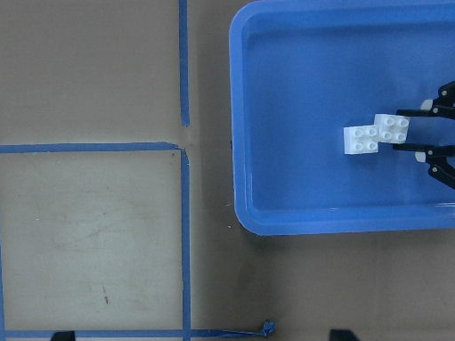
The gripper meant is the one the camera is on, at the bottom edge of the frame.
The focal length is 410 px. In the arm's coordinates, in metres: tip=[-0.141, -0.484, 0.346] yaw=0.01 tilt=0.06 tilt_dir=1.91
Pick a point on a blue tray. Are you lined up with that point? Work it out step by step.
Blue tray: at (321, 64)
Spot straight below the gripper: (190, 217)
Gap right in the image ≈ 0.159 m
Gap up in the image ≈ 0.181 m
Image right, in the arm's axes = (cos(yaw), sin(yaw)) = (cos(0.01), sin(0.01)) = (1.000, 0.010)
Image up, in the arm's axes = (-sin(yaw), cos(yaw)) = (-0.010, 1.000)
Move = gap right × image right + gap up × image up = 0.159 × (1.000, 0.010) + 0.181 × (-0.010, 1.000) = (0.157, 0.183) m
New position = tip + move = (-0.141, -0.484) + (0.157, 0.183) = (0.016, -0.301) m
Distance to move = √(0.157² + 0.183²) = 0.241 m
Lined up (within 0.02 m)? 0.241 ≥ 0.02, so no
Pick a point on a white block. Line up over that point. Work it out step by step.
White block: at (361, 138)
Spot straight below the gripper: (190, 217)
Gap right in the image ≈ 0.198 m
Gap up in the image ≈ 0.092 m
Image right, in the arm's axes = (cos(yaw), sin(yaw)) = (cos(0.01), sin(0.01)) = (1.000, 0.010)
Image up, in the arm's axes = (-sin(yaw), cos(yaw)) = (-0.010, 1.000)
Move = gap right × image right + gap up × image up = 0.198 × (1.000, 0.010) + 0.092 × (-0.010, 1.000) = (0.197, 0.094) m
New position = tip + move = (-0.141, -0.484) + (0.197, 0.094) = (0.056, -0.390) m
Distance to move = √(0.197² + 0.094²) = 0.218 m
Already lined up (within 0.02 m)? 0.218 ≥ 0.02, so no
